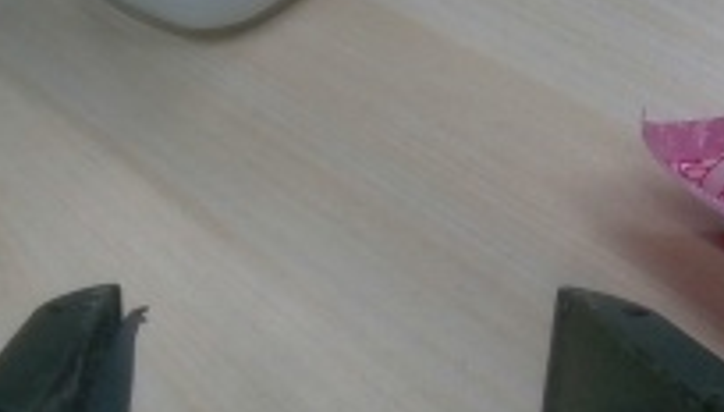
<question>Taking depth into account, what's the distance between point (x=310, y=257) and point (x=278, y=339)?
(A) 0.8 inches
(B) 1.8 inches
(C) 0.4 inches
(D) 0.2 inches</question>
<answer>A</answer>
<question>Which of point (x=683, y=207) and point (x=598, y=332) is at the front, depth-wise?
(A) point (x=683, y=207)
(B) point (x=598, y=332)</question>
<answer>B</answer>
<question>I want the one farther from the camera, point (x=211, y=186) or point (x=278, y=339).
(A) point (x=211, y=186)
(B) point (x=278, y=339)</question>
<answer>A</answer>
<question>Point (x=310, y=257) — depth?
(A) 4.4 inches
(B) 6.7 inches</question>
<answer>B</answer>
